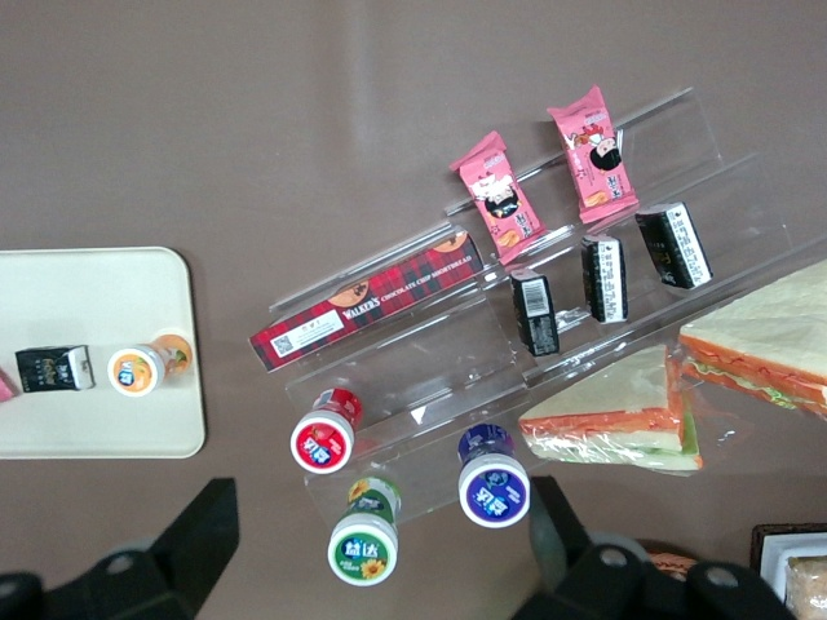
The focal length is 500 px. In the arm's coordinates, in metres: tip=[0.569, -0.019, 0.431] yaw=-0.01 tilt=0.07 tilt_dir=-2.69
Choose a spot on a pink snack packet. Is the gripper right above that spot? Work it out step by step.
Pink snack packet: pixel (584, 123)
Going straight down, the gripper lands at: (435, 298)
Error right in the picture ≈ 0.151 m
Error up in the picture ≈ 0.178 m
Picture right, in the arm's axes = (cos(yaw), sin(yaw)) = (cos(-0.01), sin(-0.01)) = (1.000, -0.010)
Picture up, in the arm's axes = (-sin(yaw), cos(yaw)) = (0.010, 1.000)
Move = error right × picture right + error up × picture up = 0.151 × (1.000, -0.010) + 0.178 × (0.010, 1.000) = (0.153, 0.176) m
Target = tip + move = (0.569, -0.019) + (0.153, 0.176) = (0.722, 0.157) m
Length of the move = √(0.153² + 0.176²) = 0.233 m
Lined up (within 0.02 m)? 0.233 ≥ 0.02, so no
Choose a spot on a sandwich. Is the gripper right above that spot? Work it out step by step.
Sandwich: pixel (622, 413)
Going straight down, the gripper lands at: (435, 298)
Error right in the picture ≈ 0.145 m
Error up in the picture ≈ -0.061 m
Picture right, in the arm's axes = (cos(yaw), sin(yaw)) = (cos(-0.01), sin(-0.01)) = (1.000, -0.010)
Picture up, in the arm's axes = (-sin(yaw), cos(yaw)) = (0.010, 1.000)
Move = error right × picture right + error up × picture up = 0.145 × (1.000, -0.010) + (-0.061) × (0.010, 1.000) = (0.144, -0.062) m
Target = tip + move = (0.569, -0.019) + (0.144, -0.062) = (0.713, -0.081) m
Length of the move = √(0.144² + (-0.062)²) = 0.157 m
Lined up (within 0.02 m)? 0.157 ≥ 0.02, so no
